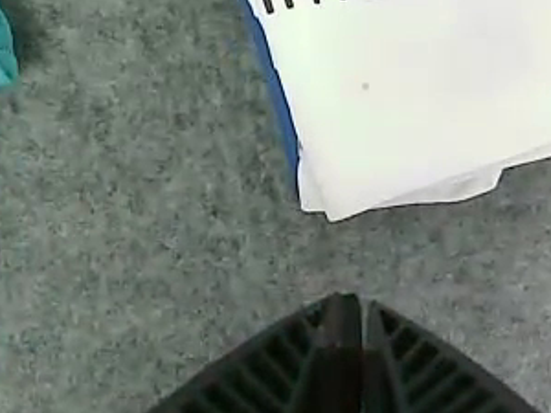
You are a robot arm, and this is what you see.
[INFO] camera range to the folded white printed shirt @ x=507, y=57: 25.6 centimetres
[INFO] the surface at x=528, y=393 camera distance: 28.9 centimetres
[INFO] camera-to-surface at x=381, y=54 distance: 25.4 centimetres
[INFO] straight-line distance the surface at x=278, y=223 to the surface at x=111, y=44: 8.1 centimetres
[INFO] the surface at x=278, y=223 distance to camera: 28.8 centimetres
